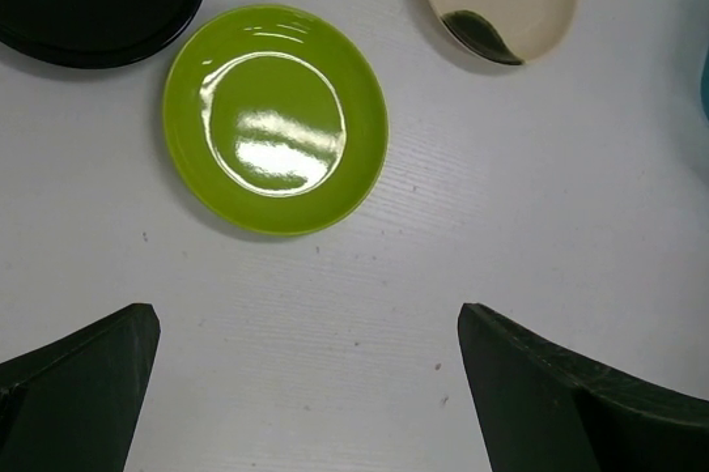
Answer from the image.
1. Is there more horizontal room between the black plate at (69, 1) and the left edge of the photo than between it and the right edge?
no
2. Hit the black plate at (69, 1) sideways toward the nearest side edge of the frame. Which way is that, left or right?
left
